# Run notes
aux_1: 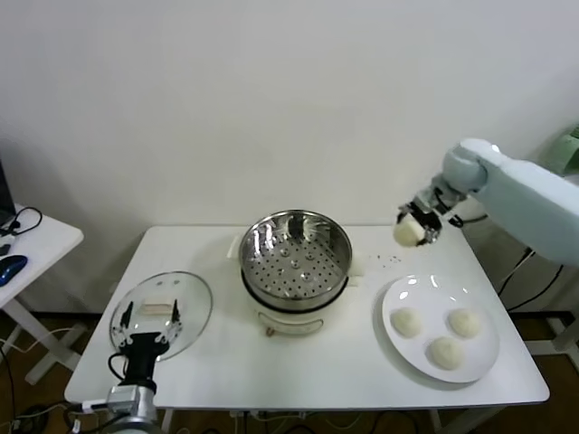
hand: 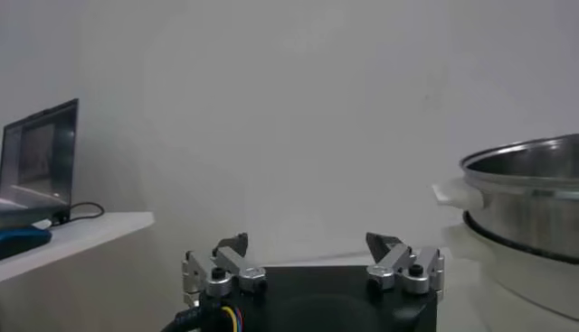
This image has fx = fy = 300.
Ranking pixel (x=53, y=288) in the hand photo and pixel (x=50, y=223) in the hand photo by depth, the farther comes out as pixel (x=53, y=288) in the hand photo.
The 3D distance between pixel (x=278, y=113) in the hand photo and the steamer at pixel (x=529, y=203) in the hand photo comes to 51.0 centimeters.
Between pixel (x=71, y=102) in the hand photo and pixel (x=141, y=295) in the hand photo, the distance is 54.3 centimeters.
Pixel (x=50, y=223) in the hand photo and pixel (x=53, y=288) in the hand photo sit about 55.8 centimeters from each other.
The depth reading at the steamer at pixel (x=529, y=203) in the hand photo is 26.8 centimeters.
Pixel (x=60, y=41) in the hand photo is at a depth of 79.8 centimeters.
